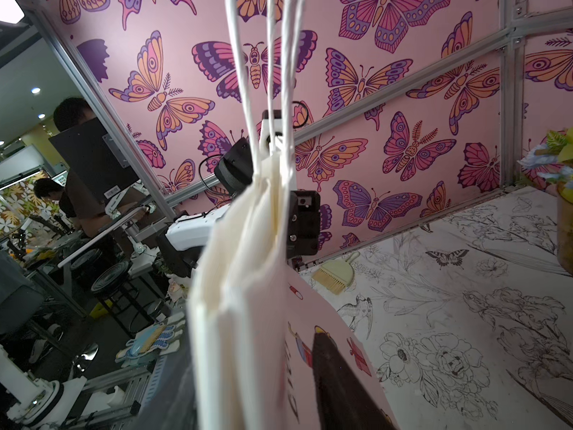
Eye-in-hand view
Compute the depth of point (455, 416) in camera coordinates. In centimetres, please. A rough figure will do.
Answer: It's roughly 44 centimetres from the lens.
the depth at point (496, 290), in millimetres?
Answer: Looks like 575 millimetres.
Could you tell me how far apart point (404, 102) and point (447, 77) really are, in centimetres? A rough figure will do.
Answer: Somewhere around 11 centimetres.
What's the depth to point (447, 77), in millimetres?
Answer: Roughly 691 millimetres from the viewpoint.
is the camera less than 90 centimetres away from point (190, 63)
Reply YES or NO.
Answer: YES
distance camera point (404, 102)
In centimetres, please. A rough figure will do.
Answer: It's roughly 71 centimetres from the lens.
